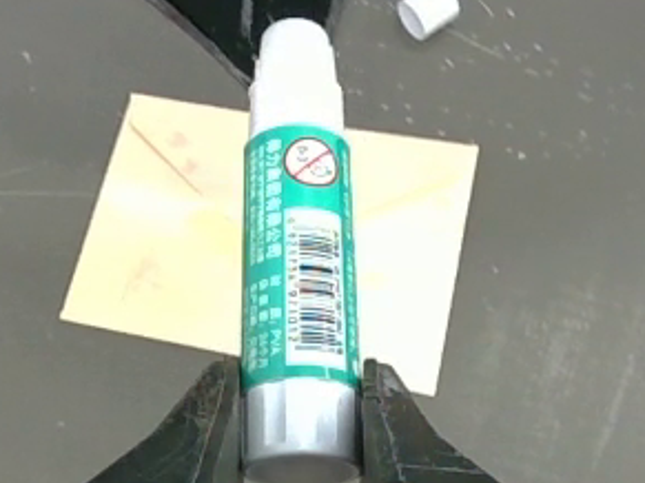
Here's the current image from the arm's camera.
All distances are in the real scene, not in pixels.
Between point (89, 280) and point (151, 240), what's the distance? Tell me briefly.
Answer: Approximately 1.3 inches.
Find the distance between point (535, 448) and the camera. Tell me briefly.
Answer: Maybe 13.2 inches.
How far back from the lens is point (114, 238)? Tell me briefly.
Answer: Somewhere near 14.9 inches.
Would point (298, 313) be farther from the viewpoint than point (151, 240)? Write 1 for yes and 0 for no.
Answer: 0
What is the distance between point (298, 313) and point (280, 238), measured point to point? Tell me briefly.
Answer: My estimate is 0.6 inches.
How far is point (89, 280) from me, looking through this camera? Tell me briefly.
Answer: I'd say 14.7 inches.
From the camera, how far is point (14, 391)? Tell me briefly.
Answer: Around 14.0 inches.
